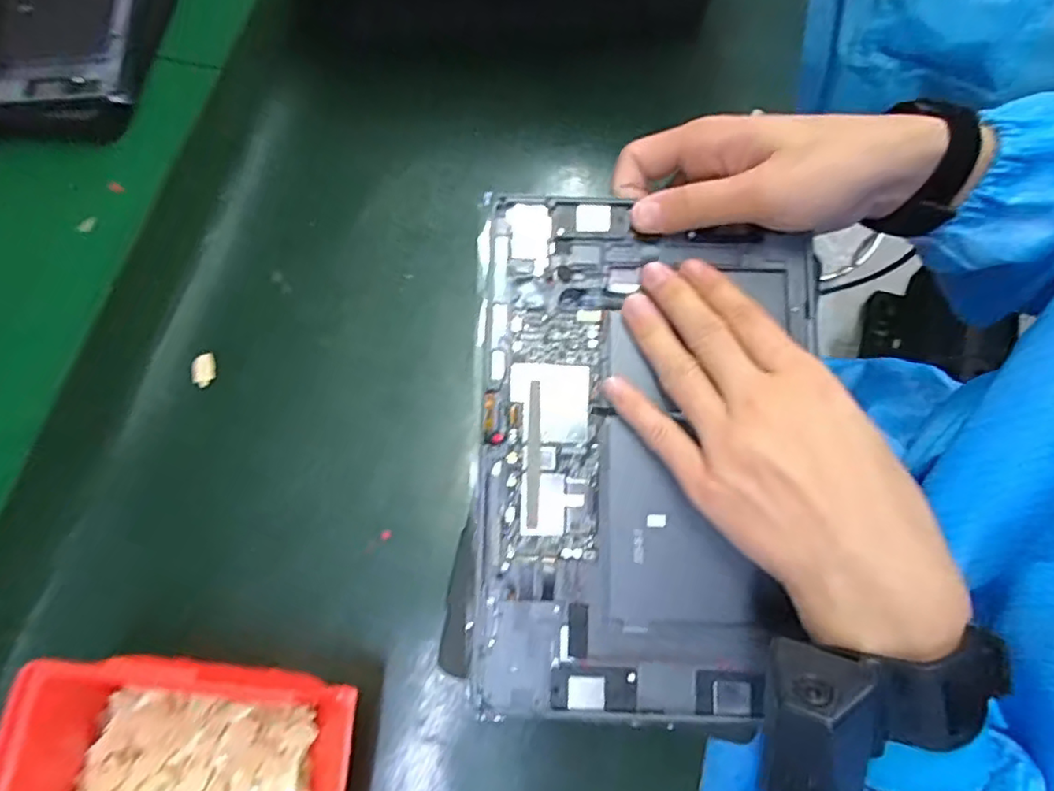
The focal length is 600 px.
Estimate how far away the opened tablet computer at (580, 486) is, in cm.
29.8
